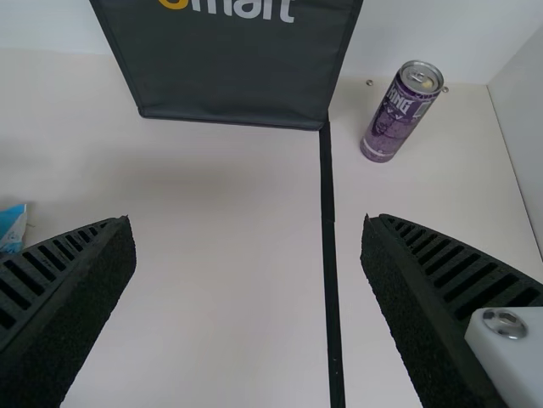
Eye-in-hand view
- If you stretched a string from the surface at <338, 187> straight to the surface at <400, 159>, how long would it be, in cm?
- ~11.9 cm
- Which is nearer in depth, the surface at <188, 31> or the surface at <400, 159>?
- The surface at <188, 31>
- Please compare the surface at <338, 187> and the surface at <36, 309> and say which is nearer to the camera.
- The surface at <36, 309>
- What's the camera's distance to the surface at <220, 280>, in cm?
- ~42.9 cm
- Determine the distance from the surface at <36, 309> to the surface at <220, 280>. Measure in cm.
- ~36.7 cm
